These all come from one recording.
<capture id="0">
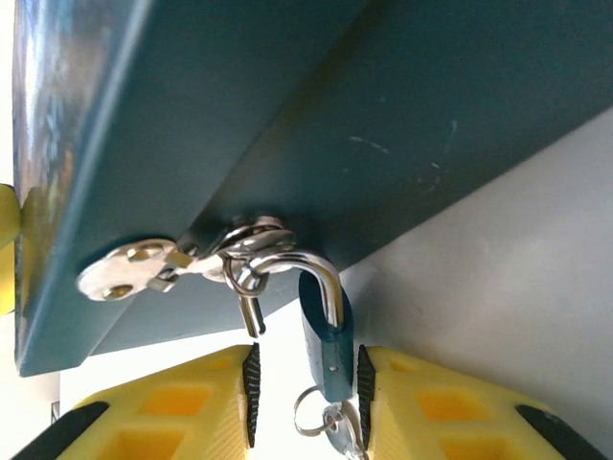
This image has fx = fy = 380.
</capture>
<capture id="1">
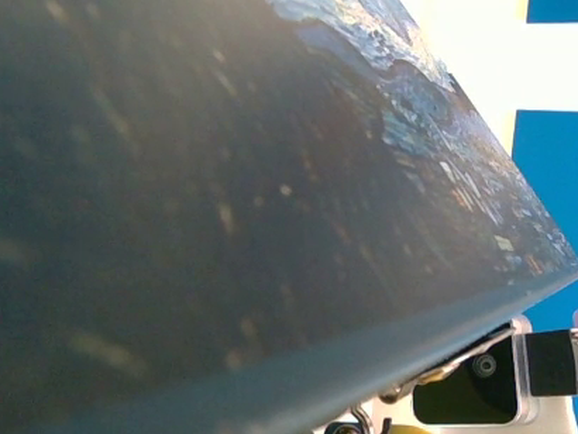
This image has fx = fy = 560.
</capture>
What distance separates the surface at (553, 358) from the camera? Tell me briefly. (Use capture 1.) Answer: Close to 18.4 cm.
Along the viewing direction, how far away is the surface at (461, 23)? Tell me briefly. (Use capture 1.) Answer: The camera is 71.7 cm from the surface at (461, 23).
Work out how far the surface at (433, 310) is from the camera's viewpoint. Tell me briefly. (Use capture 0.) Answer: Depth: 8.8 cm.
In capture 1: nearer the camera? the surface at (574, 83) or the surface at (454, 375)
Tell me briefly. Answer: Looks like the surface at (454, 375).
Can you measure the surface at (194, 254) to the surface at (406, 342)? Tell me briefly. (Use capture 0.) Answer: Straight line: 5.8 cm.
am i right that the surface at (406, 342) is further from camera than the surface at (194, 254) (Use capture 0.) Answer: Yes.
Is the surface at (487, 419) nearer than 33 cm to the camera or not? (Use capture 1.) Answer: Yes.
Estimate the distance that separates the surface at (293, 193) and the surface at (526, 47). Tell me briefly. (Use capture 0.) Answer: About 3.7 cm.
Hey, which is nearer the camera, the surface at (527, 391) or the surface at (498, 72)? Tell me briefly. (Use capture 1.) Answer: The surface at (527, 391) is in front.
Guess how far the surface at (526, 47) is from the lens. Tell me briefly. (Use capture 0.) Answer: The depth is 4.5 cm.
